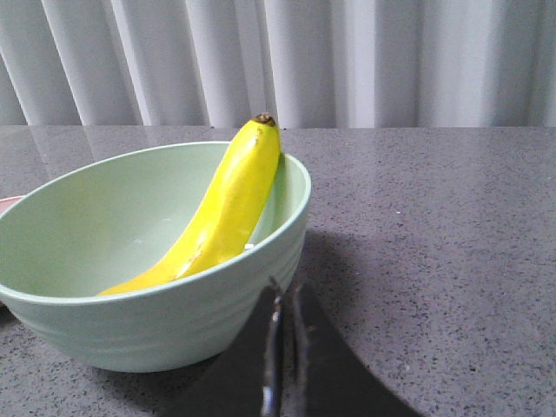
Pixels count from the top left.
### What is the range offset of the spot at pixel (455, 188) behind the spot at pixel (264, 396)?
14.5 inches

